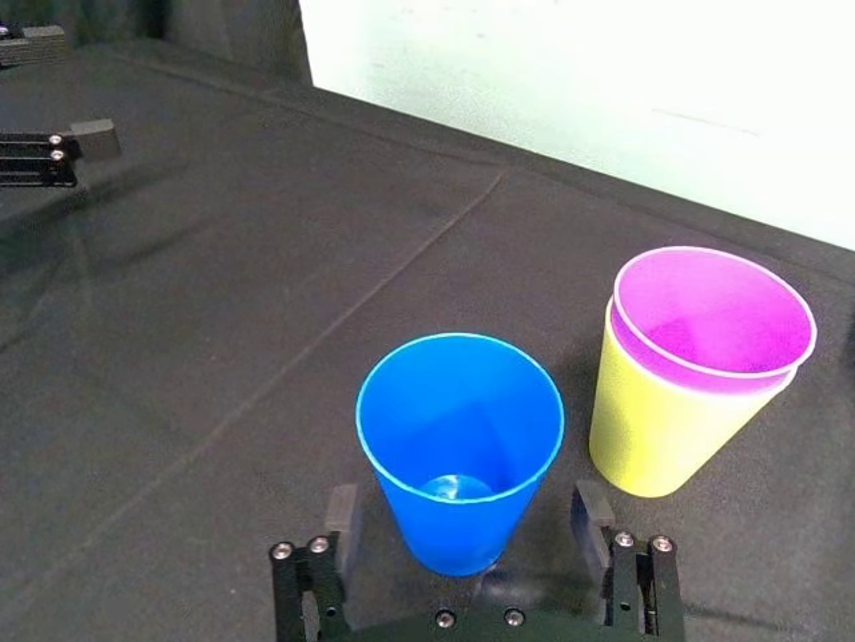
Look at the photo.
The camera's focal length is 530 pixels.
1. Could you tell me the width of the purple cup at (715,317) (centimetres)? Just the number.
6.3
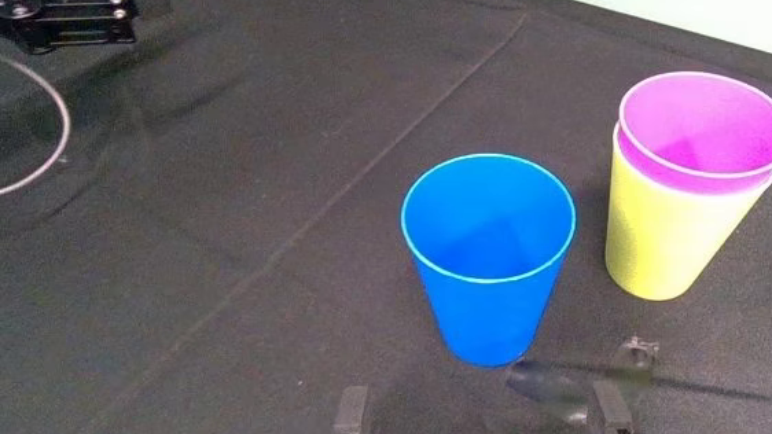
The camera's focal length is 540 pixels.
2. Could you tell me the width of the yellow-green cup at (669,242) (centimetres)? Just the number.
6.3
